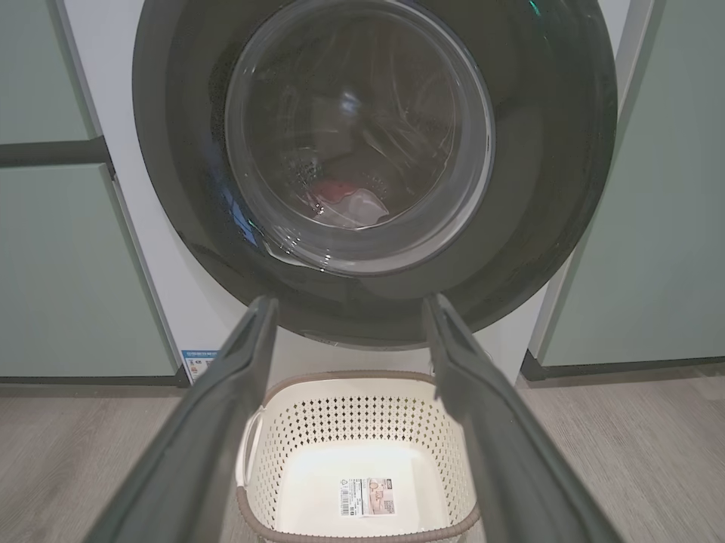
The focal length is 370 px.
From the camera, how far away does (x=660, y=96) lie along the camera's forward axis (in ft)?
1.39

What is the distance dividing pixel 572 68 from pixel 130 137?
1.542 feet

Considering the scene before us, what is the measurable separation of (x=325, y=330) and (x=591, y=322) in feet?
1.49

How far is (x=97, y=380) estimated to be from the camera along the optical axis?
2.284 feet

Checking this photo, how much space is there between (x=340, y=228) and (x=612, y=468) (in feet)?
1.92

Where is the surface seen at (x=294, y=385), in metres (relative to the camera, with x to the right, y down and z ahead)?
(-0.104, 0.176, 0.573)

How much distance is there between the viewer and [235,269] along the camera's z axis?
19.58 inches

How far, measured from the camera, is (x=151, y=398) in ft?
2.45

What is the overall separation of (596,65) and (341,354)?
51.4 centimetres

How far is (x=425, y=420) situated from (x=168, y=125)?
545mm

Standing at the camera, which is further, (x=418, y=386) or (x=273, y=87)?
(x=418, y=386)

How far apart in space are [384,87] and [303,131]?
0.362 ft

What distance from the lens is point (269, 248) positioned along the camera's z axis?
0.50 meters

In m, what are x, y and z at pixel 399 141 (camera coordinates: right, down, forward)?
(0.046, -0.163, 0.458)

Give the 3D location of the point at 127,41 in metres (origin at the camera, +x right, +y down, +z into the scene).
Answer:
(-0.248, -0.244, 0.372)

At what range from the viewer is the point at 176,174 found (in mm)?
424

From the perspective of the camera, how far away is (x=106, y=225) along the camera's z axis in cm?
49.5

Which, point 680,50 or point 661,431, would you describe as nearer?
point 680,50

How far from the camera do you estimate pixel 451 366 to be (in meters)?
0.08

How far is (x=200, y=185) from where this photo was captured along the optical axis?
44.5cm

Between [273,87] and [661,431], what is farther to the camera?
[661,431]
